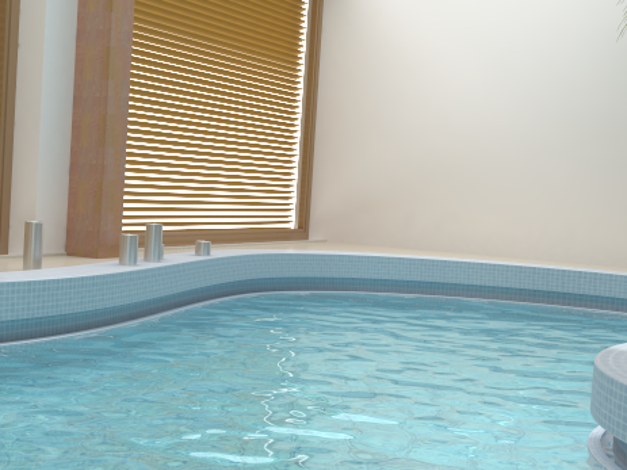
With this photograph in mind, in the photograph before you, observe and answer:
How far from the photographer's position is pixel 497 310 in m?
9.72

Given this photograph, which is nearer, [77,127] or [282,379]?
[282,379]

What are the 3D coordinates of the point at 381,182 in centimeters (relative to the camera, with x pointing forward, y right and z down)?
(1361, 77, -60)

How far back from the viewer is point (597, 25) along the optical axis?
41.3 ft

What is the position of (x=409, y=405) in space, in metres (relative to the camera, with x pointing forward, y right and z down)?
(5.30, 0.43, 0.76)

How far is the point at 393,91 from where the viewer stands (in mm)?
13538

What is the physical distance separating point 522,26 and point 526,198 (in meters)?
1.86

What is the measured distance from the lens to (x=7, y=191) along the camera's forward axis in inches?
356

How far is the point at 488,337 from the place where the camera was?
7.89 meters

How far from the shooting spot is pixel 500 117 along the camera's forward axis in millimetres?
13036

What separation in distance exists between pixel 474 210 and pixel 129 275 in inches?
252

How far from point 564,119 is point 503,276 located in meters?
2.91

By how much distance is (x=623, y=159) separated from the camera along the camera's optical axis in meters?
12.5

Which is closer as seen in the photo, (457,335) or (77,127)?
(457,335)

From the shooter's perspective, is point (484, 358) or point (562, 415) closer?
point (562, 415)

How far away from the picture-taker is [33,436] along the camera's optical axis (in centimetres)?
433

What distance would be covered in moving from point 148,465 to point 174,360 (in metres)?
2.21

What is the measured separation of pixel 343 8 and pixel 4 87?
5657mm

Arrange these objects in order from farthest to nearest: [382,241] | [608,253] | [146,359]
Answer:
[382,241], [608,253], [146,359]

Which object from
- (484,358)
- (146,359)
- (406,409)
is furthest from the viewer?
(484,358)

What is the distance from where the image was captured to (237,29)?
1264 cm

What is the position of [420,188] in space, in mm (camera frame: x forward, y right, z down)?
(13421, 1201, -516)

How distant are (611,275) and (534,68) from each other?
345 cm
